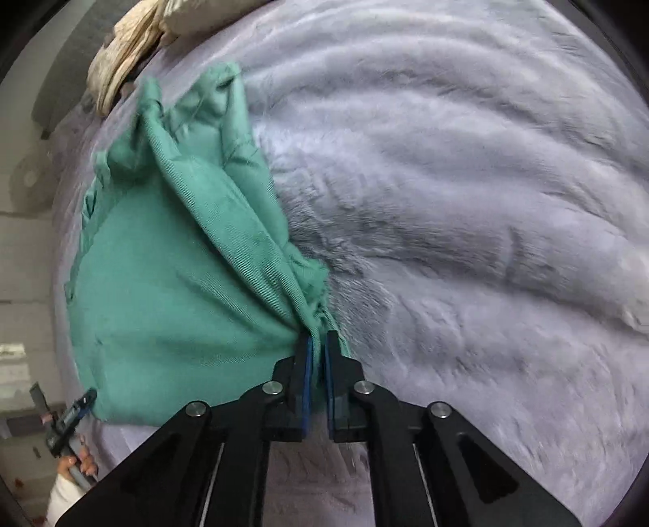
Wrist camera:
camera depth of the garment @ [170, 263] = 14.1 cm
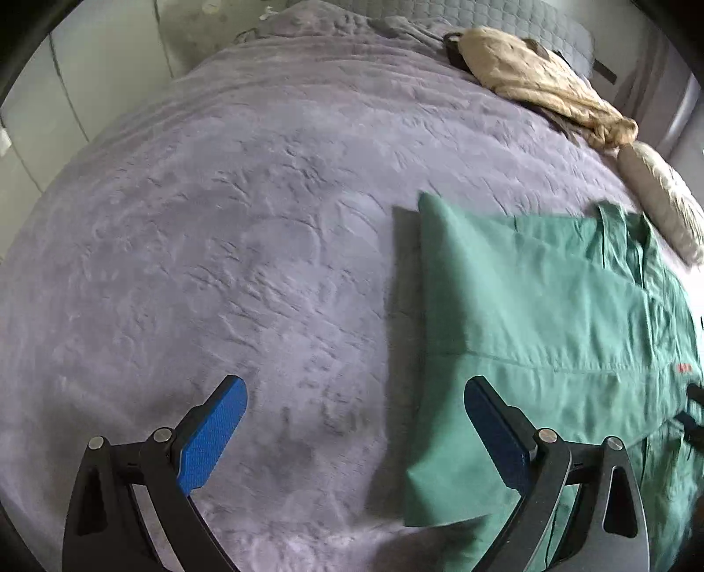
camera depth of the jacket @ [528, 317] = 17.9 cm
